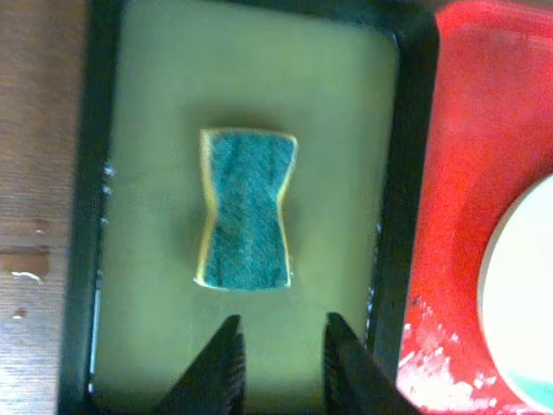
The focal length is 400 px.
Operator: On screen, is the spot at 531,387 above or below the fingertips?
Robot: below
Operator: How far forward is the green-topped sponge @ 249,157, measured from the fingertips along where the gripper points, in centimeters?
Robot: approximately 14.5cm
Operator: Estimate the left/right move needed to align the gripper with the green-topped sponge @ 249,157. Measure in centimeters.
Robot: 2.1cm left
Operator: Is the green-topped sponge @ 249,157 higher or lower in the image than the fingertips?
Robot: higher
